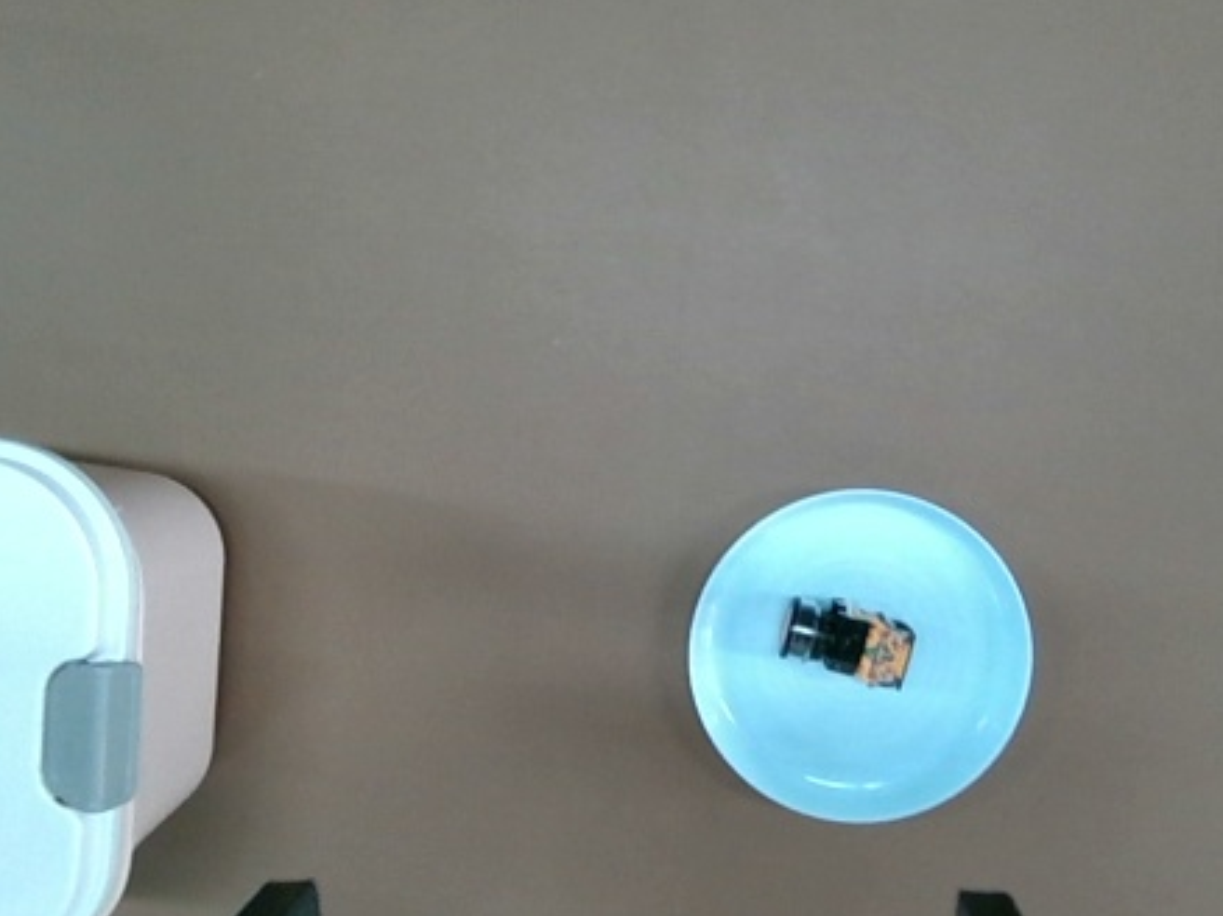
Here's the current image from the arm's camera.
Quick one: is the blue plate under 0.37 metres wide? Answer yes or no.
yes
